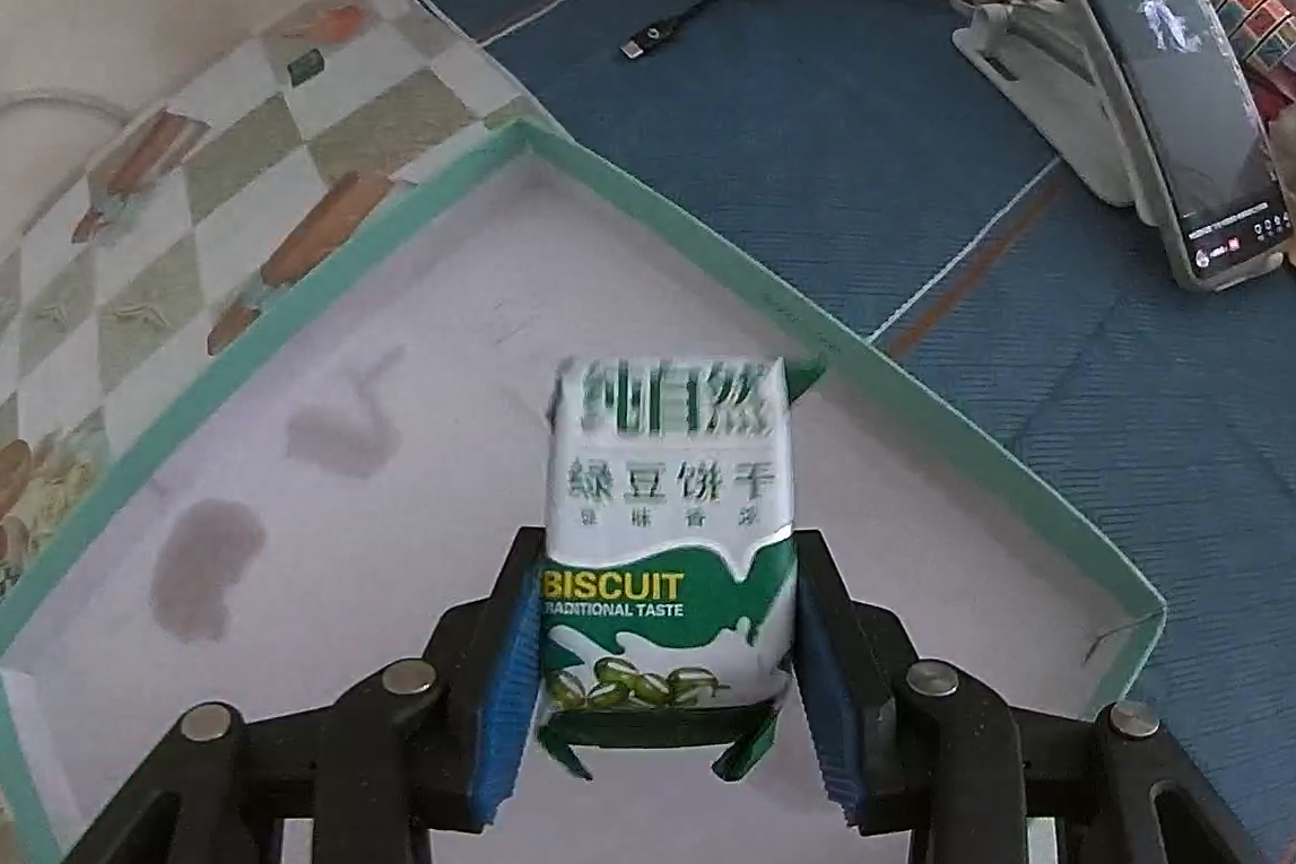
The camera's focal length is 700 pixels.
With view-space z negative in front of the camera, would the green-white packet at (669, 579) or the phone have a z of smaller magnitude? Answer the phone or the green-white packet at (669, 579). the green-white packet
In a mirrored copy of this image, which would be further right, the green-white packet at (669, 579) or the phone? the green-white packet
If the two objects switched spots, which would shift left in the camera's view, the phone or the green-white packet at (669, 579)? the phone
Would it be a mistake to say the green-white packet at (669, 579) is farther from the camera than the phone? yes
